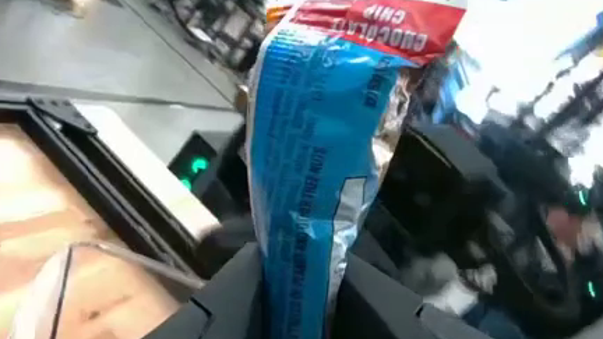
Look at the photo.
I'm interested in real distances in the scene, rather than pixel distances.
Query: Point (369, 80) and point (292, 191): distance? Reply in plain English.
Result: Between point (369, 80) and point (292, 191), the distance is 23 millimeters.
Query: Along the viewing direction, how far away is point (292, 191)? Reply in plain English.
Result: Relative to the camera, point (292, 191) sits at a depth of 81 millimeters.
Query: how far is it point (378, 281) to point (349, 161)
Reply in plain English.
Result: Point (378, 281) and point (349, 161) are 23 millimeters apart.
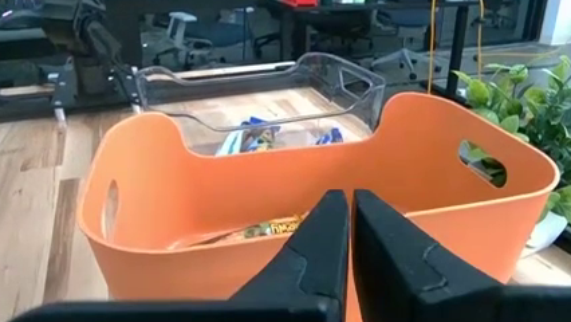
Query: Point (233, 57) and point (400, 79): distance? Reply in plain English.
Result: Between point (233, 57) and point (400, 79), the distance is 1339 millimeters.
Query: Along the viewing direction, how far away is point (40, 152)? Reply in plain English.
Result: Relative to the camera, point (40, 152) sits at a depth of 575 millimeters.
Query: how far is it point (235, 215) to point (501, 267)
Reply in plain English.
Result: Point (235, 215) and point (501, 267) are 226 millimeters apart.
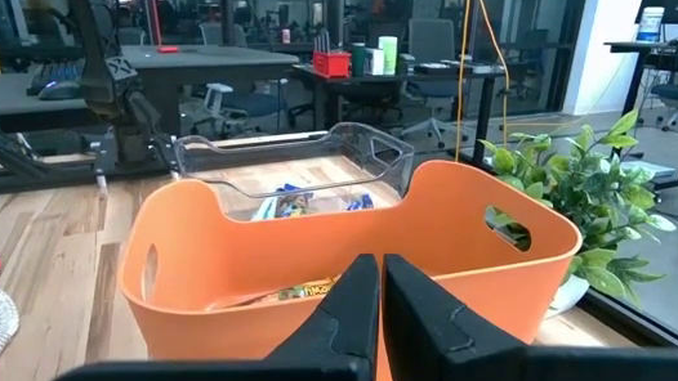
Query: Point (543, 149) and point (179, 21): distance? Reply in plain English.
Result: Between point (543, 149) and point (179, 21), the distance is 3406 millimeters.
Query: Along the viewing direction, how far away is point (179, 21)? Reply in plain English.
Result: Relative to the camera, point (179, 21) sits at a depth of 3214 millimeters.
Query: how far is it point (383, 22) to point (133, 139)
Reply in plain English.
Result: Point (383, 22) and point (133, 139) are 3488 millimeters apart.
